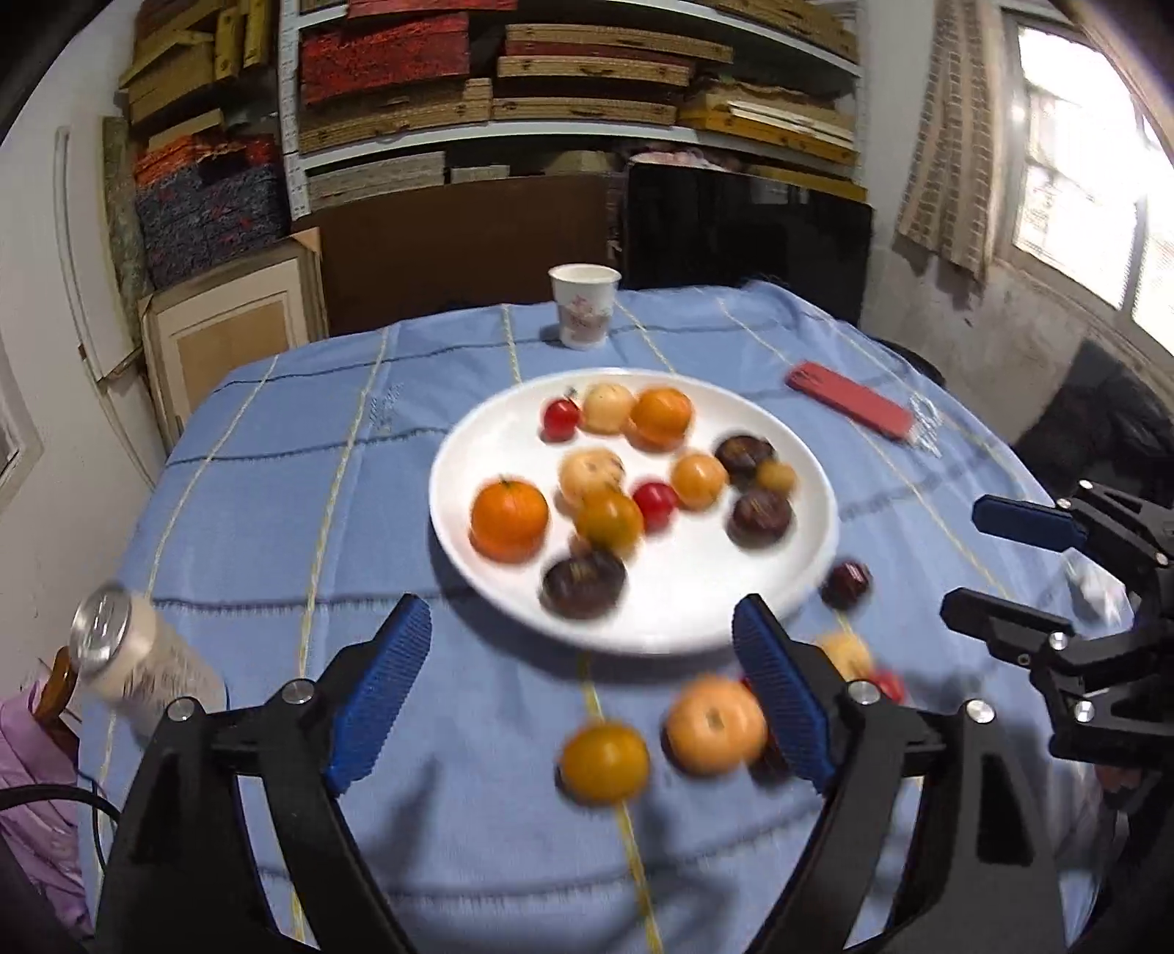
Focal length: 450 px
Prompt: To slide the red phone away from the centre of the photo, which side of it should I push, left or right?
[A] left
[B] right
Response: A

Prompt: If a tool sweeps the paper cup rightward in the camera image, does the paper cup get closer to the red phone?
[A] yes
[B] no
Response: A

